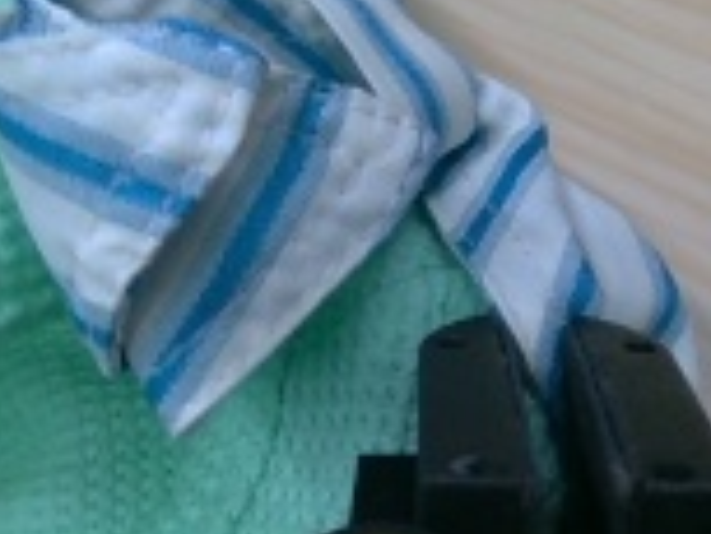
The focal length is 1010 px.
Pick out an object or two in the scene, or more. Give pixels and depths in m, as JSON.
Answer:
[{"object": "blue-and-white striped collar", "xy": [243, 150], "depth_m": 0.094}]

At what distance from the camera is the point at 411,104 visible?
108mm

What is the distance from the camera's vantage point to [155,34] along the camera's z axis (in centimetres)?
9.6

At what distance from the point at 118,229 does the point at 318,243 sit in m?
0.018

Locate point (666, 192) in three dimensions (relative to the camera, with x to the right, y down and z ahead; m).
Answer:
(0.048, -0.011, 0.153)

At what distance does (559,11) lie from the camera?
0.572 ft

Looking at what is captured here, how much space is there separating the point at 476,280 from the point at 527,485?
3.8 centimetres

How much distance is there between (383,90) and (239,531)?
5.0 cm

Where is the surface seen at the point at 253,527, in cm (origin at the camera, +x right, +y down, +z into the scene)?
(-1.1, 2.8, 11.0)

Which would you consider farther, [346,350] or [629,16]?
[629,16]

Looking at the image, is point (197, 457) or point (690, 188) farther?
point (690, 188)

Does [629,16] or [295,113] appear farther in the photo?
[629,16]

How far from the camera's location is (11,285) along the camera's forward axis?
4.47 inches

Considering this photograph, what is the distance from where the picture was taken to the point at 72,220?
0.095 metres

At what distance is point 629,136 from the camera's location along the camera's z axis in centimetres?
15.9

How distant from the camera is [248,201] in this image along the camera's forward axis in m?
0.096

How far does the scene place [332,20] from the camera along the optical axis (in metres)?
0.110

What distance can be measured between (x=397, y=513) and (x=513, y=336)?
0.084 feet
